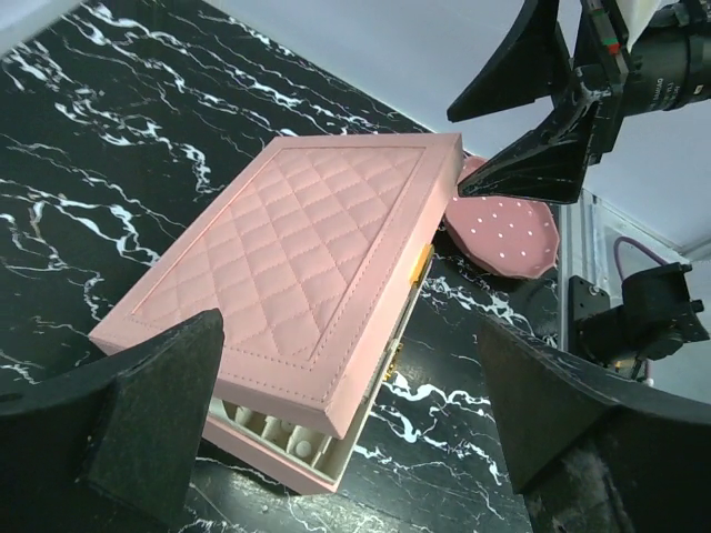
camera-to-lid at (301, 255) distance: 26.7 centimeters.
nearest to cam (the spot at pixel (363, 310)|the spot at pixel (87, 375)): The spot at pixel (87, 375).
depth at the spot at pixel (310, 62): 62.3 centimeters.
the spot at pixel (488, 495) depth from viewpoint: 42.4 centimeters.
